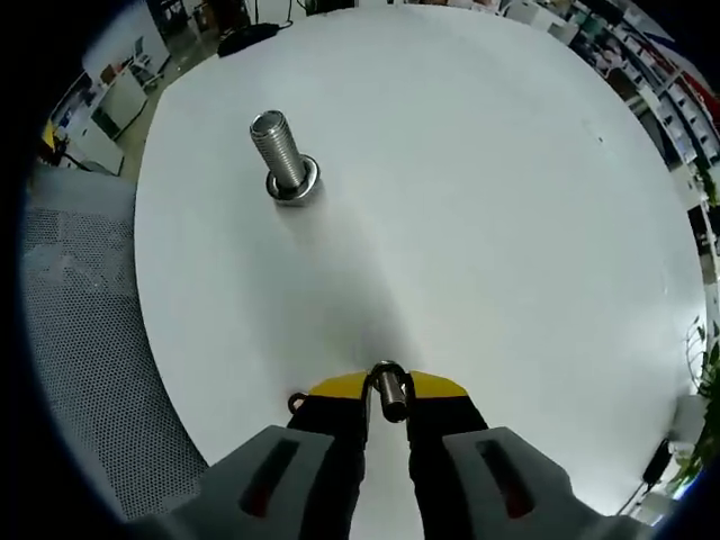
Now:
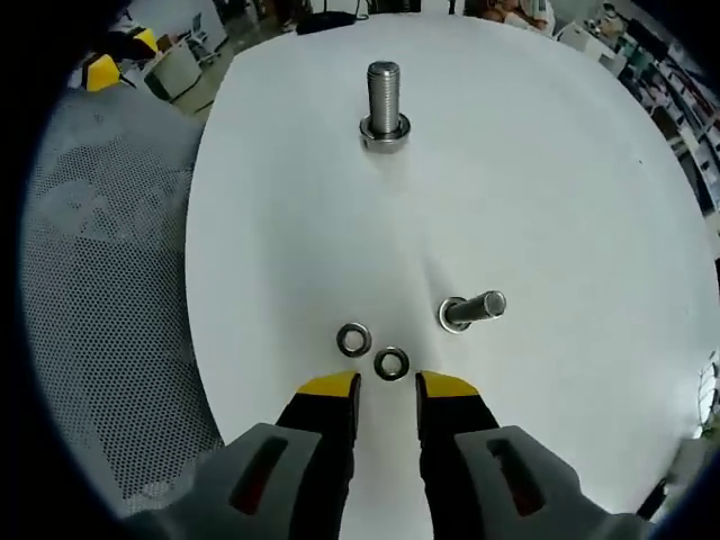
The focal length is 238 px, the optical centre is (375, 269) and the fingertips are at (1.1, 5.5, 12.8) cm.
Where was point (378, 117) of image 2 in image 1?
[281, 173]
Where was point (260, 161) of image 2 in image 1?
[187, 232]
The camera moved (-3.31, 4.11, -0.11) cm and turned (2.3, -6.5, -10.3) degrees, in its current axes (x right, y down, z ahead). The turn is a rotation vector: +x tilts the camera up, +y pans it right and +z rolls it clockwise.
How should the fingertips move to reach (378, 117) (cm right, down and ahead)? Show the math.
Match in image 1: (281, 173)
Lens distortion: too large to triangulate
Depth ≈ 13.5 cm
Right of the camera ≈ 0.2 cm
Down from the camera ≈ -10.1 cm
From the fingertips = (right, down, depth) - fingertips = (0.2, -10.1, 13.5) - (1.1, 5.5, 12.8) = (-0.9, -15.6, 0.7) cm
Is that point where the fingertips would close? no
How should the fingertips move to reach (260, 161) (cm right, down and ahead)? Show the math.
Match in image 1: (187, 232)
Lens distortion: noticeable, but triangulation still works here
Without the rotation = (187, 232) rotated by (-2.3, 6.5, 10.3) degrees = (236, 216)
Shift in y = 216 - 161 = 55 px
Pixels from centre = 216 - 269 = -53 px
Depth = (focal length × move down - pixels from centre × move ahead) / shift = (238 × 4.11 - (-53) × (-0.11)) / 55 = (978.18 - 5.83) / 55 = 972.35 / 55 = 17.7 cm
Right of the camera ≈ -10.2 cm
Down from the camera ≈ -9.6 cm
From the fingertips = (right, down, depth) - fingertips = (-10.2, -9.6, 17.7) - (1.1, 5.5, 12.8) = (-11.3, -15.1, 4.9) cm
Is that point where the fingertips would close? no
